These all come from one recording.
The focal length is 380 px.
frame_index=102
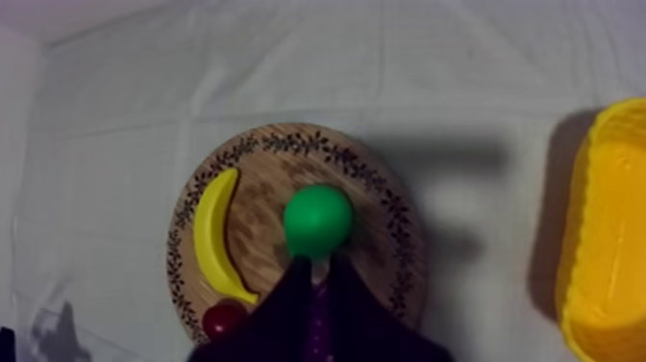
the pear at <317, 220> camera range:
330 mm.
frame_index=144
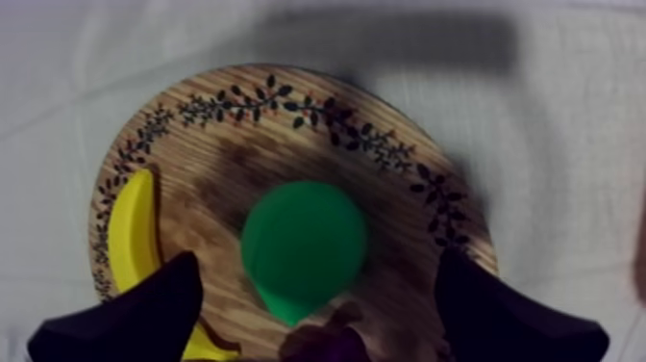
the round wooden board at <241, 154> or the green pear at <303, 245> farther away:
The round wooden board.
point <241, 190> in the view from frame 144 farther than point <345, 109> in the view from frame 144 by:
30 mm.
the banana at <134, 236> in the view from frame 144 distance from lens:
218 mm.
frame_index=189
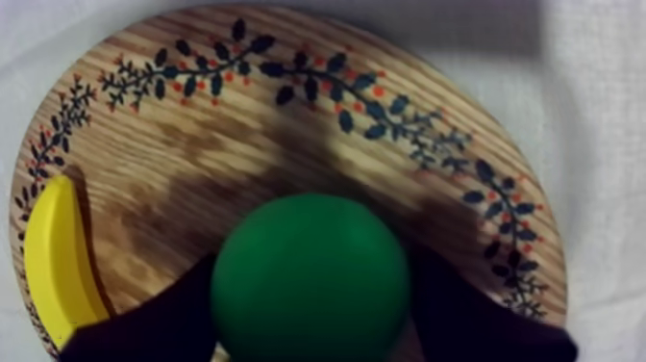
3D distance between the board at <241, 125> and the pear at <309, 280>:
64 mm.
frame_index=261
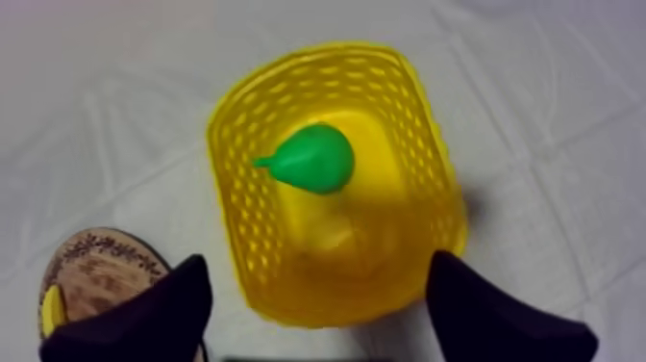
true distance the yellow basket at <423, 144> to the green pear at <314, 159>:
100 mm.
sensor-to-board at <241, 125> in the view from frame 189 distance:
130 mm.
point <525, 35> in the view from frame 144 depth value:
178 mm.
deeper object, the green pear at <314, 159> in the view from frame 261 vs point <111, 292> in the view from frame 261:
Point <111, 292> in the view from frame 261.
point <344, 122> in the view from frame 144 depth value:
197 mm.
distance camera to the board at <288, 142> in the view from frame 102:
398 mm.
